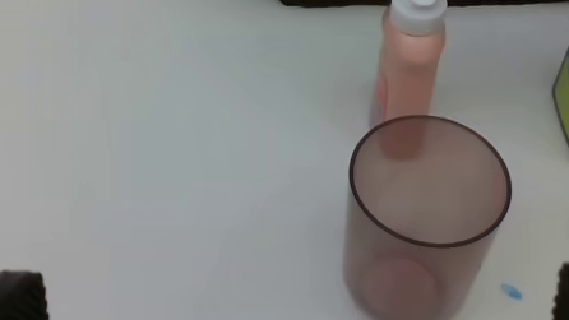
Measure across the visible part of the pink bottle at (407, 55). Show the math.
Actual size ≈ 3.0 cm
Edges: (381, 52), (438, 60)
Size in pixels = √((438 − 381)² + (60 − 52)²) = 58 px
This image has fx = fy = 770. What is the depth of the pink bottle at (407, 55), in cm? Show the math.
Depth = focal length × actual size ÷ size in pixels = 770 × 3.0 ÷ 58 = 39.8 cm
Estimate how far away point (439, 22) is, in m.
0.396
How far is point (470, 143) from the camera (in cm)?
35.5
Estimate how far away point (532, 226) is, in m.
0.445
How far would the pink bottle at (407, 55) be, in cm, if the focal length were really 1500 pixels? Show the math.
Depth = focal length × actual size ÷ size in pixels = 1500 × 3.0 ÷ 58 = 77.6 cm
